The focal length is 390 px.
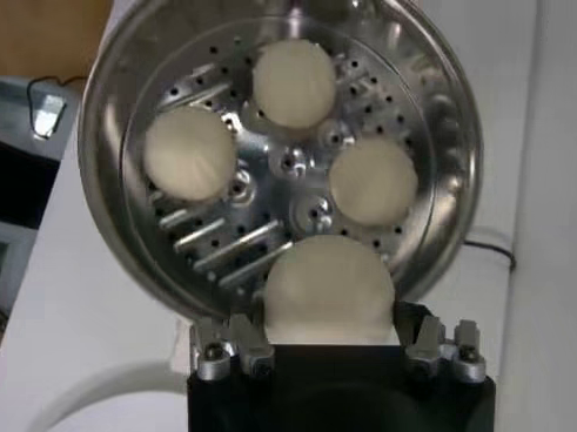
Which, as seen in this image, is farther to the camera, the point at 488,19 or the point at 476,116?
the point at 488,19

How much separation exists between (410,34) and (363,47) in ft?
0.202

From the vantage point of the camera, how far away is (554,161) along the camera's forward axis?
18.82 inches

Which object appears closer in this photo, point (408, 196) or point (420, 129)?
point (408, 196)

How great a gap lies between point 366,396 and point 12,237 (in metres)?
1.040

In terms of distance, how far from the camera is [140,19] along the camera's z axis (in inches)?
11.34

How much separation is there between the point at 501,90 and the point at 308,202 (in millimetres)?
400

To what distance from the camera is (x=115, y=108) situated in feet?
1.006

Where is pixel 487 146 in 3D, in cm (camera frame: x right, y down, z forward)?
(28.4, -10.0, 53.2)

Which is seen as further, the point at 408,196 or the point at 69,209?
the point at 69,209

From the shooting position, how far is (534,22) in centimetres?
57.3

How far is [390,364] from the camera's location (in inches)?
5.97

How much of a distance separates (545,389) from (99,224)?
0.475 metres

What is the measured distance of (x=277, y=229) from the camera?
33.9cm

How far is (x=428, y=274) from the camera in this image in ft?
0.894

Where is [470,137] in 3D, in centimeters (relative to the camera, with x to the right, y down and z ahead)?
(13.9, -6.0, 28.6)

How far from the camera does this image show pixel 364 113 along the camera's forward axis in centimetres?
36.0
